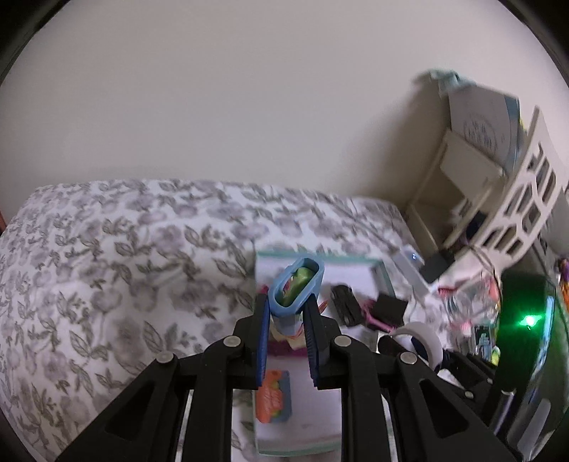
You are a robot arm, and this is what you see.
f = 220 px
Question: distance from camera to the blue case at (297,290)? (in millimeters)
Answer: Looks like 116 mm.

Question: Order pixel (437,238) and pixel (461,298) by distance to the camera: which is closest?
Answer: Pixel (461,298) is nearer.

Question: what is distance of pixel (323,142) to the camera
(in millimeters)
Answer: Maybe 468 mm.

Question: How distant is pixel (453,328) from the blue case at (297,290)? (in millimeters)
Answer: Roughly 433 mm in a straight line.

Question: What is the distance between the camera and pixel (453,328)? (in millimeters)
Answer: It's roughly 327 mm from the lens.

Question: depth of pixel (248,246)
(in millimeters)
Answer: Its depth is about 380 mm.

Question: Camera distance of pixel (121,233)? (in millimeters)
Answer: Maybe 344 mm.

